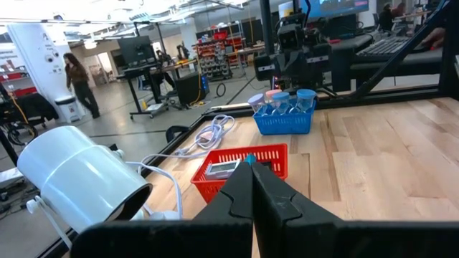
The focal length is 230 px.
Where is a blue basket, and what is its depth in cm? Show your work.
Pixel: (290, 124)
Endpoints: (259, 129), (312, 116)
Size in the image = √((312 - 259)² + (129 - 116)²) = 55 px
Real size ≈ 13.8 cm
Depth = focal length × real size / size in the image = 230 × 13.8 / 55 = 57.7 cm
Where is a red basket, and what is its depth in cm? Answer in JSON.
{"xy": [273, 153], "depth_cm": 43.6}
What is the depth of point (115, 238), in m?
0.036
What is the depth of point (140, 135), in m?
3.500
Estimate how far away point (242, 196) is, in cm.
7.2
